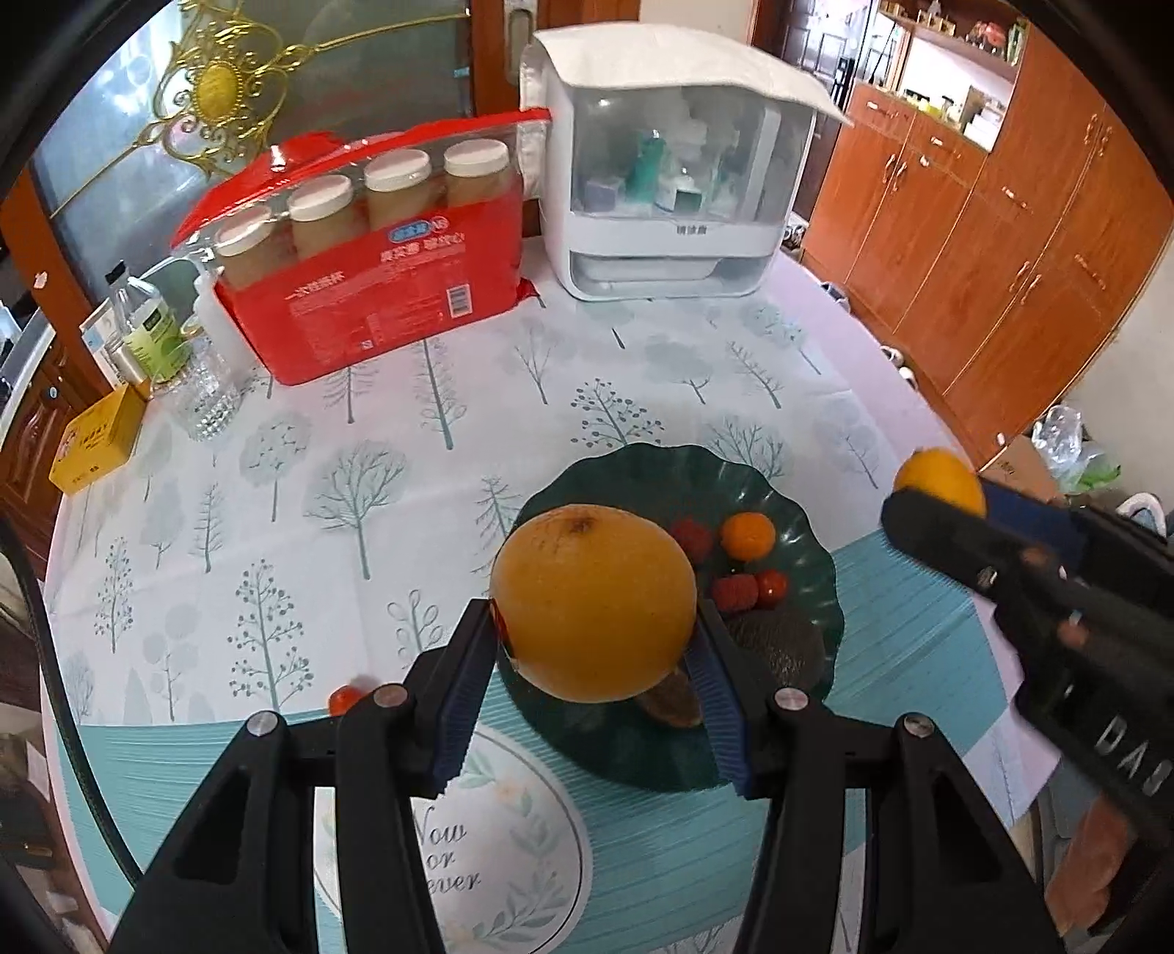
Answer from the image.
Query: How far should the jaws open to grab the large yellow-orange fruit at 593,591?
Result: 47 millimeters
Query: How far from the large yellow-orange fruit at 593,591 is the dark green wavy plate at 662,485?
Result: 244 millimeters
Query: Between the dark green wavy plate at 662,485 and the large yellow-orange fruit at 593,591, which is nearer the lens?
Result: the large yellow-orange fruit
